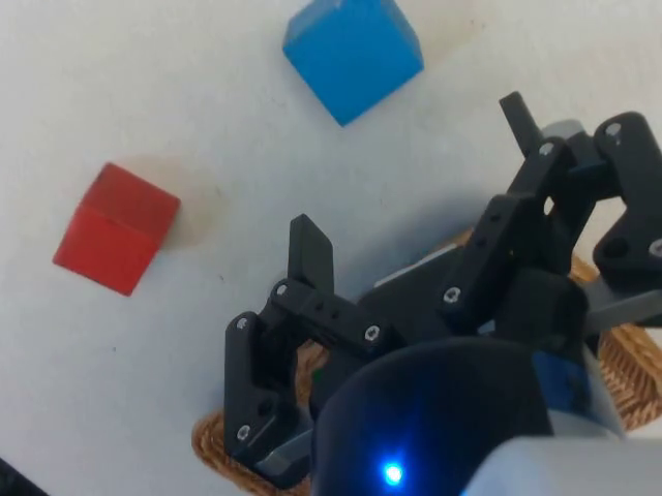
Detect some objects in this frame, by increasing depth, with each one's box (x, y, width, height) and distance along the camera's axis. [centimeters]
- blue cube: [283, 0, 141, 125], 29.2 cm
- red cube: [54, 163, 126, 133], 35.9 cm
- brown wicker basket: [192, 258, 470, 238], 41.1 cm

